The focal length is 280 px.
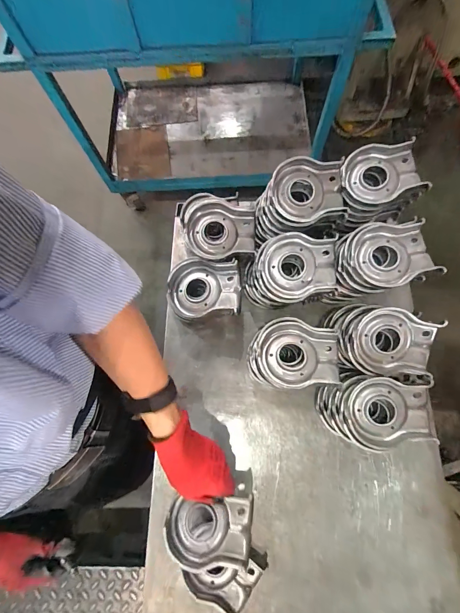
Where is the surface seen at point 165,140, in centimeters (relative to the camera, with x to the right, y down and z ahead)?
(-34.2, -88.5, 150.2)

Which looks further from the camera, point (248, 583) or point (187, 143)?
point (187, 143)

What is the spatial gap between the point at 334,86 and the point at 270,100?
368 millimetres

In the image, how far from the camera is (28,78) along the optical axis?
131.6cm

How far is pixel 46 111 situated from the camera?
1.461 m

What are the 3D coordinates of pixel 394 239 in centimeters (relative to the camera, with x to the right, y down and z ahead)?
(26.8, -11.0, 45.9)

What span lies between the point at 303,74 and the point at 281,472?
185.6 centimetres

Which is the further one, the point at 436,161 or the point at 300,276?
the point at 436,161

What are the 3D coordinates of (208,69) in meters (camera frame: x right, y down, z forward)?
(-0.135, -1.471, 1.748)

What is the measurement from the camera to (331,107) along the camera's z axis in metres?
1.440

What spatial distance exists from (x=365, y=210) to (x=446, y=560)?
1.955ft

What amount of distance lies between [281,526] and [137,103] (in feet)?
6.443

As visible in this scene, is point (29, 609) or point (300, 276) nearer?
point (300, 276)

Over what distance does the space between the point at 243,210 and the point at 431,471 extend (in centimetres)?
55.9

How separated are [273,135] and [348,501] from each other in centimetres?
155.0

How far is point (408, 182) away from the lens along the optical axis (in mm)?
468

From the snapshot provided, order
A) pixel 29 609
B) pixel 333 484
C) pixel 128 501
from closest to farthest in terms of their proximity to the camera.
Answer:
pixel 333 484, pixel 29 609, pixel 128 501

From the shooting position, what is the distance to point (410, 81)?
1.607m

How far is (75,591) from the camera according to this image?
815 millimetres

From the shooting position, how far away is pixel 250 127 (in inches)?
58.39

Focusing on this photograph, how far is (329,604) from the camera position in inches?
17.53

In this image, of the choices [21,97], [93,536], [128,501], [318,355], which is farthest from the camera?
[21,97]

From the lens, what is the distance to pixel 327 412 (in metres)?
0.478
